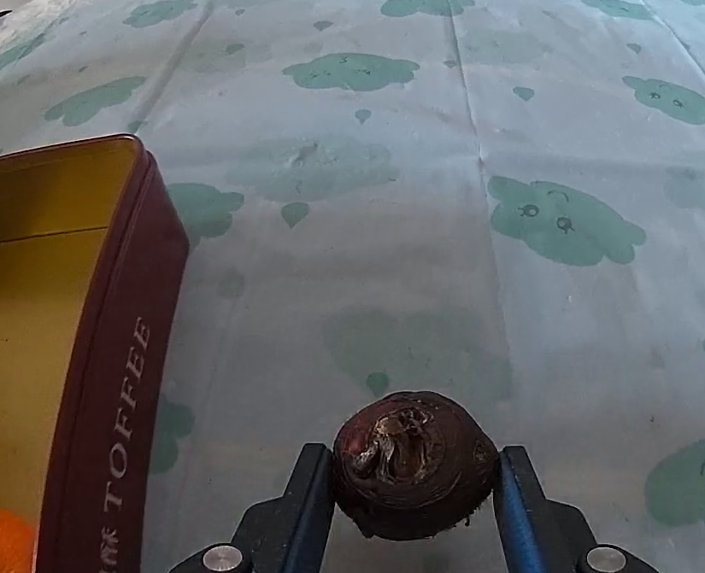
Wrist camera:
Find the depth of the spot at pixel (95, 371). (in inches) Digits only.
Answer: 4.9
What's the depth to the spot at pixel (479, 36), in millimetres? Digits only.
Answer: 290
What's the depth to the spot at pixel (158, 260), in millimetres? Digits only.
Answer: 171
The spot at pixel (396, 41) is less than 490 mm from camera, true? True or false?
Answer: true
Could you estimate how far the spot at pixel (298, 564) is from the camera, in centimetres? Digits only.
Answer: 7.7
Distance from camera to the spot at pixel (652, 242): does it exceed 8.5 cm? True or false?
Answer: true
